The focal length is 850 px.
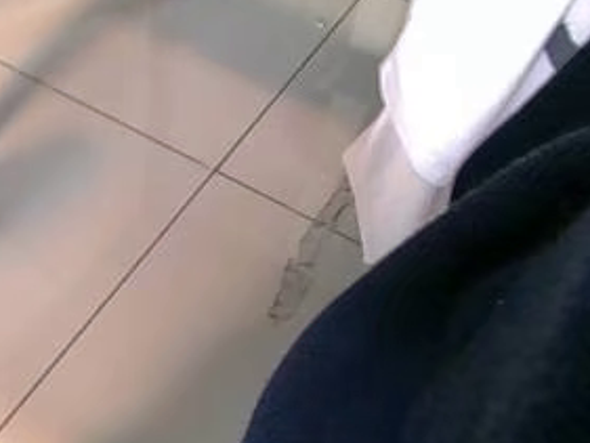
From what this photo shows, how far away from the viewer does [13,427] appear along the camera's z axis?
865mm

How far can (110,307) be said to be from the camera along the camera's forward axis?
3.260 feet

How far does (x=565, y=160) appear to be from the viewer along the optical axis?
9.8 cm

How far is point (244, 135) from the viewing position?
49.24 inches

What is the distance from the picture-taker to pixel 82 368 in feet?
3.045

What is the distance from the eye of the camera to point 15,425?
0.867 meters

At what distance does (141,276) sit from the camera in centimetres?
103.4

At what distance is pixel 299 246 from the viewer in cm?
111.6
